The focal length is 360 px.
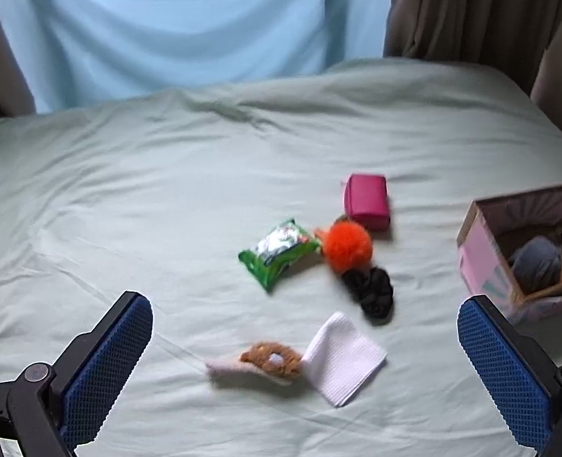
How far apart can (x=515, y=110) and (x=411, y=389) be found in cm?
74.3

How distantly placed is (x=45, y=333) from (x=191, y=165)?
1.387ft

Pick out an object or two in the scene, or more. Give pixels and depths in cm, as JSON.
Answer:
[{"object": "black scrunchie", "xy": [369, 289], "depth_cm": 50.3}, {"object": "brown plush toy", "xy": [268, 360], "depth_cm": 42.4}, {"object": "pink pouch", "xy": [367, 199], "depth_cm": 57.7}, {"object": "green packet", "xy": [280, 254], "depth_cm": 53.0}, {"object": "white folded cloth", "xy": [345, 357], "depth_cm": 46.1}, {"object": "cardboard box", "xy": [478, 239], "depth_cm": 47.2}]

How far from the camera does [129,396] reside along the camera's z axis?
428mm

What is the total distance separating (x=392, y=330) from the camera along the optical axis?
0.48 metres

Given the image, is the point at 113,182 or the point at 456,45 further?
the point at 456,45

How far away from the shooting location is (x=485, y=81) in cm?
79.7

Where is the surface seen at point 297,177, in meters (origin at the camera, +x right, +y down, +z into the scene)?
(0.030, -0.094, 0.667)

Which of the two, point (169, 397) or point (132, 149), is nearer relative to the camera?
point (169, 397)

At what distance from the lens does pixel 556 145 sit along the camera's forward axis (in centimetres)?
67.8

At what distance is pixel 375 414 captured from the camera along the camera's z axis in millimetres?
409

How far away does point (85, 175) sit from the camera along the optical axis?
27.44 inches

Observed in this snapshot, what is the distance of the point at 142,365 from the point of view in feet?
1.50

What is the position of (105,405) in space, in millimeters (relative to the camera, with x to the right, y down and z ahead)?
(-48, 49, 82)

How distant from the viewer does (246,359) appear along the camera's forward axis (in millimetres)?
438

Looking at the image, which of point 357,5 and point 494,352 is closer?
point 494,352

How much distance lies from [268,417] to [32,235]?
0.56m

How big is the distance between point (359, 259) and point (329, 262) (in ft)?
0.15
